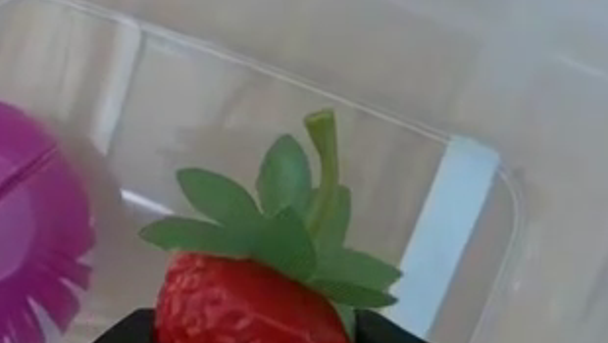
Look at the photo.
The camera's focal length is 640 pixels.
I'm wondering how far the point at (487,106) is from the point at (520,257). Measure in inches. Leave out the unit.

1.3

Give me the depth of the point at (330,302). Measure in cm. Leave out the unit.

9.4

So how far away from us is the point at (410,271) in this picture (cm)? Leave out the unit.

14.6

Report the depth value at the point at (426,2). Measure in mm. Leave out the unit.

147

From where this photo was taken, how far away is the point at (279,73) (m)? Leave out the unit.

0.143

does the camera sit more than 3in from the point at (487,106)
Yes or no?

yes

